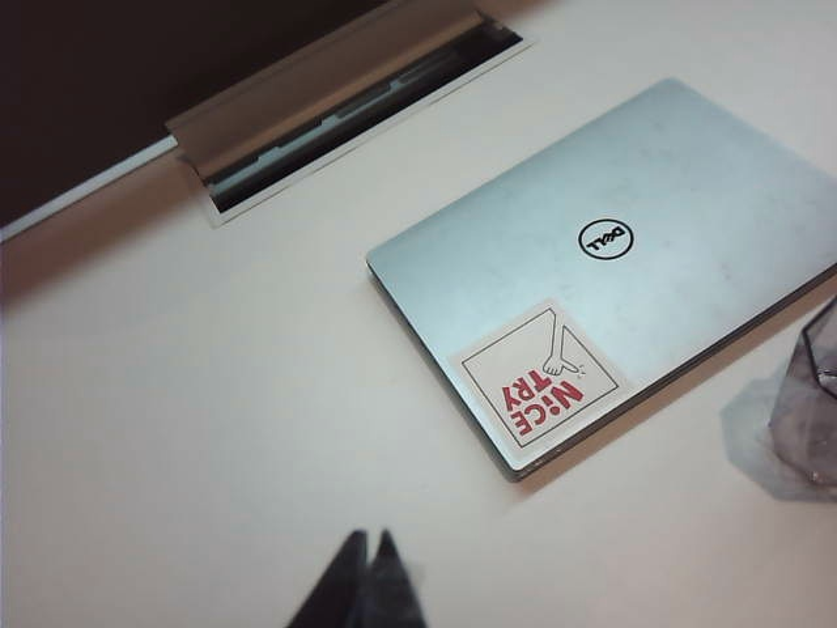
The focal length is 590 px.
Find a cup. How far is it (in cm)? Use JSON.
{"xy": [804, 419], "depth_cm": 37.2}
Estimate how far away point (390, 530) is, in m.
0.390
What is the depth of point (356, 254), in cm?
53.1
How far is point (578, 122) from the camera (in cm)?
56.4
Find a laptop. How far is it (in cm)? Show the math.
Pixel: (615, 262)
Edges: (439, 369), (782, 145)
Span in the image = √((782 − 439)² + (369 − 145)²) = 410 px
True span ≈ 32.5 cm
Distance = focal length × true span / span in the image = 590 × 32.5 / 410 = 46.8 cm
